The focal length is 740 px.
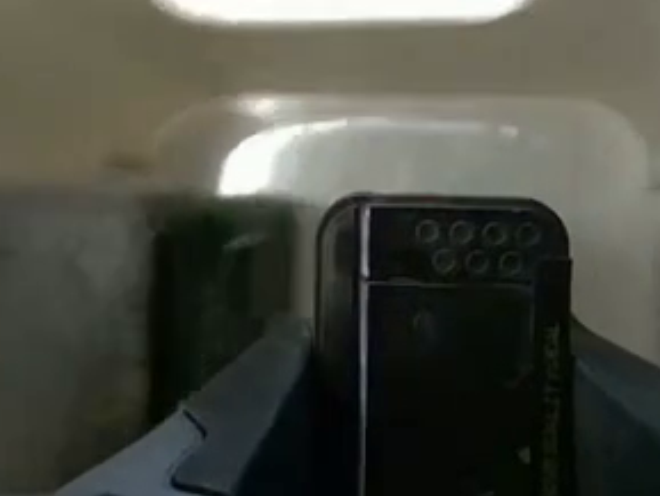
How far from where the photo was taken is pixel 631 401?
7.5 cm

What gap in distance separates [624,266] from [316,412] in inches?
4.18

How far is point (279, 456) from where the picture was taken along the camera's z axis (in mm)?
75

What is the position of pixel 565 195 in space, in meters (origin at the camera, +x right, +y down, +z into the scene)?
(0.054, -0.012, 0.169)

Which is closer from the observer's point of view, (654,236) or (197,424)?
(197,424)

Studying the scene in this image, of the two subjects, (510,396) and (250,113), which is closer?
(510,396)

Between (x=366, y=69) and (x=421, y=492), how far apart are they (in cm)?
10.9

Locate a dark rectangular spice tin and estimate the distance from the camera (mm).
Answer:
[441, 405], 86 mm

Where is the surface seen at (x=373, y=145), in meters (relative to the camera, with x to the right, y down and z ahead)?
(0.010, -0.025, 0.175)

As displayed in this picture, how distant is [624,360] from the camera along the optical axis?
0.283 feet

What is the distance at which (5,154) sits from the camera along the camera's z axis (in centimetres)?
13.8

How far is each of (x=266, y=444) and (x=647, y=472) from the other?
0.119ft

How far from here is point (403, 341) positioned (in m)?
0.087

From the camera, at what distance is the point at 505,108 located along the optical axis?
0.556 feet

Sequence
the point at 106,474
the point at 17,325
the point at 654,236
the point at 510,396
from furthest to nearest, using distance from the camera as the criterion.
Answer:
the point at 654,236
the point at 17,325
the point at 510,396
the point at 106,474

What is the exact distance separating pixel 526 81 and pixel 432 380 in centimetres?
10.2

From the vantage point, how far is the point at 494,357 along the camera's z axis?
8.7 cm

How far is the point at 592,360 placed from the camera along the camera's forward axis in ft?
0.283
